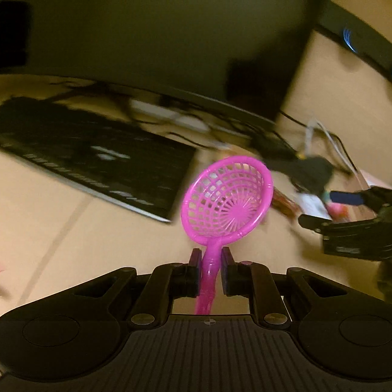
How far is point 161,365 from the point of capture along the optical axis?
42mm

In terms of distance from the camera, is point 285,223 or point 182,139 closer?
point 285,223

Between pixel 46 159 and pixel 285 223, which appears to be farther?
pixel 285 223

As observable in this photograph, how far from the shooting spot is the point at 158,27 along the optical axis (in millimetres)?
275

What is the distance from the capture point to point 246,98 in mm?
328

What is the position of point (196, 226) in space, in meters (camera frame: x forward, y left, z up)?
(0.153, 0.000, -0.021)

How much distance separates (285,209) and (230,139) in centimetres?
21.1

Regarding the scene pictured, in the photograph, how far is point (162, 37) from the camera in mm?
287

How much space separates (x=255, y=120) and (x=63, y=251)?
0.33m

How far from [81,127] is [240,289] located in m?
0.32

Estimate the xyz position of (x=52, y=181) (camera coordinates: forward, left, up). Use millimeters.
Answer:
(269, 199, 20)

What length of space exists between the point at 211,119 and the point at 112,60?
0.24m

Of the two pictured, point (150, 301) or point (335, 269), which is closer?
point (150, 301)

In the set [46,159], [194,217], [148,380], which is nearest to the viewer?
[148,380]

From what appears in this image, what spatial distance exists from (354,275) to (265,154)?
28.4 cm

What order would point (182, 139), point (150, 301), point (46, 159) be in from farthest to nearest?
point (182, 139)
point (46, 159)
point (150, 301)

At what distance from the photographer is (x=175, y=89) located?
33.8 cm

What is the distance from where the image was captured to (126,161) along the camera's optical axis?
0.933 ft

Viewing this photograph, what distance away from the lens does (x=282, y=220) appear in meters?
0.33

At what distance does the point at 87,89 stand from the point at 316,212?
1.740 ft

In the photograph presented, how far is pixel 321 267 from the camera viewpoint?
0.922 ft

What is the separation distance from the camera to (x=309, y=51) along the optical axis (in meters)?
0.36

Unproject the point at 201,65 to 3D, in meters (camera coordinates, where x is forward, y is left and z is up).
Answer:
(0.309, -0.006, 0.200)
